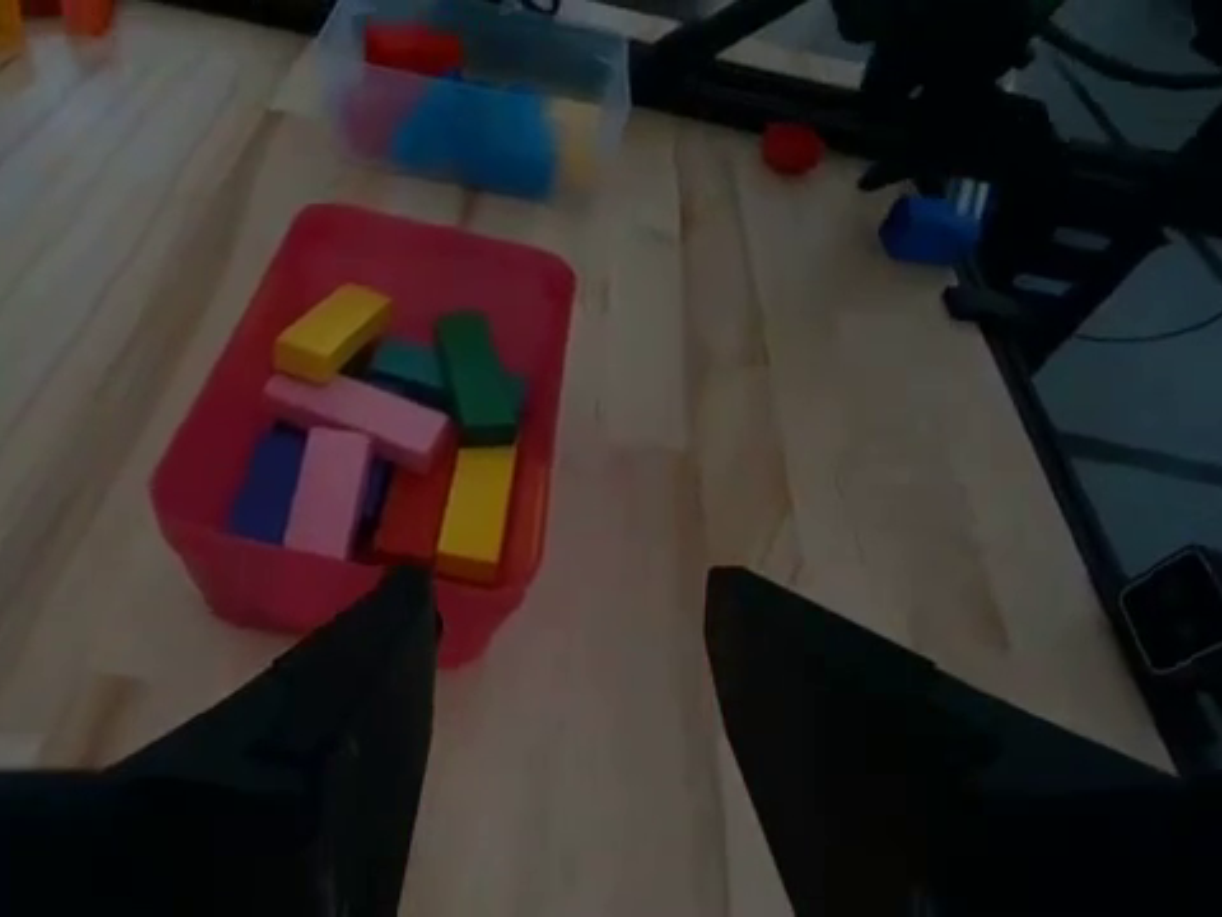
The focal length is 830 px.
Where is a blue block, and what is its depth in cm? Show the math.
Pixel: (925, 233)
Opposite edges: (885, 224), (978, 239)
Size in the image = √((978 − 885)² + (239 − 224)²) = 94 px
True size ≈ 6.4 cm
Depth = focal length × true size ÷ size in the image = 830 × 6.4 ÷ 94 = 56.5 cm
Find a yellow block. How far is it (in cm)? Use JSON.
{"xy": [342, 322], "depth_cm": 36.0}
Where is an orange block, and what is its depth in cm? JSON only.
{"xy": [416, 495], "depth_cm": 33.7}
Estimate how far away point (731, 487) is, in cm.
39.2
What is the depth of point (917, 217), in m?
0.534
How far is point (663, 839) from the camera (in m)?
0.281
